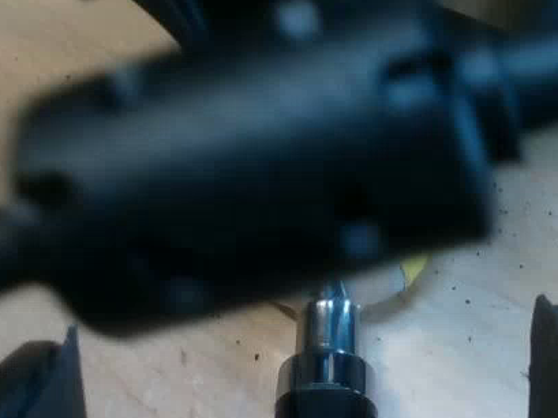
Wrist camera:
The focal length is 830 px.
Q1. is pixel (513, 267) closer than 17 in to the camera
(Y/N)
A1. Y.

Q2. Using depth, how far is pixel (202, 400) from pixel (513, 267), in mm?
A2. 102 mm.

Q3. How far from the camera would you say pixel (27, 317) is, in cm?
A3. 25.0 cm.

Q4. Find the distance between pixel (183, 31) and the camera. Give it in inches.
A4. 6.8 in.

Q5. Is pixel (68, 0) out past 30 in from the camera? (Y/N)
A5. N.

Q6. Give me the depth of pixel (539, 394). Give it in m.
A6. 0.111 m.

